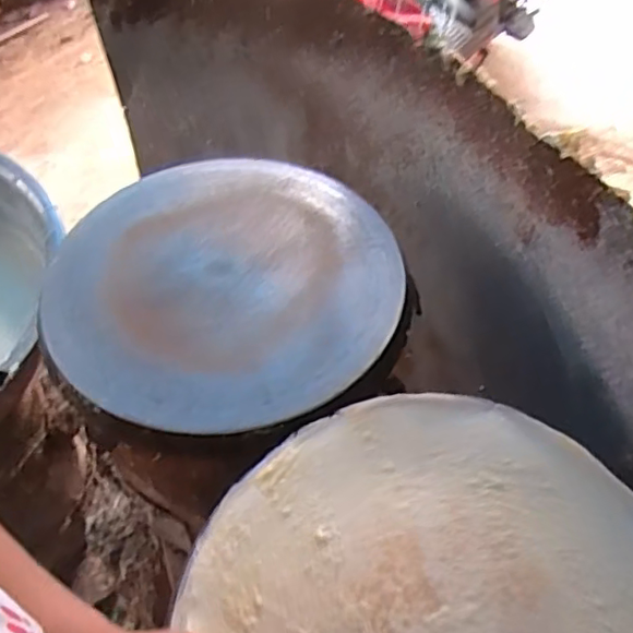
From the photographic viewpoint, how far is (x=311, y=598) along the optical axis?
48.0 cm

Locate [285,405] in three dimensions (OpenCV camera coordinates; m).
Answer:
(-0.028, 0.081, 0.600)

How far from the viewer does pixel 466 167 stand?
0.810 meters

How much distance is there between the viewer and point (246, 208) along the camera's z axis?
756mm

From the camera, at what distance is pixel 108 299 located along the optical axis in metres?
0.696

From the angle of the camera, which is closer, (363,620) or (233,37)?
(363,620)

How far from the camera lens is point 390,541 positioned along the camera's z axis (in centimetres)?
50.6

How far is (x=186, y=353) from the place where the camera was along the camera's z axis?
0.642 meters

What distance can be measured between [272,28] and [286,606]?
824mm

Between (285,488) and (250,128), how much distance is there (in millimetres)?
747

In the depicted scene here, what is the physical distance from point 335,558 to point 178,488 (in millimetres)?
284

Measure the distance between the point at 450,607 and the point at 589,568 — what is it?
4.46 inches

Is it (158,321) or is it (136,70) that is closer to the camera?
(158,321)

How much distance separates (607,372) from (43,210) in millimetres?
811

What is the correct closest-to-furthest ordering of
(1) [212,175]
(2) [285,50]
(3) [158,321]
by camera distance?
(3) [158,321]
(1) [212,175]
(2) [285,50]

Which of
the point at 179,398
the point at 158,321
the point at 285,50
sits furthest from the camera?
the point at 285,50

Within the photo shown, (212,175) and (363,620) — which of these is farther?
(212,175)

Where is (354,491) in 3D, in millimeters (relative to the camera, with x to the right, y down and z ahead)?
(31, 143, 537)

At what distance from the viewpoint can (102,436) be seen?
0.631 m

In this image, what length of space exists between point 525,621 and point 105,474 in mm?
1194

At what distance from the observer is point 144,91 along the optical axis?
45.42 inches

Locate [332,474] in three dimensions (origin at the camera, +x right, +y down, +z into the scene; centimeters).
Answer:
(1.3, 13.1, 54.6)

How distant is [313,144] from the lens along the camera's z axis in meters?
1.054
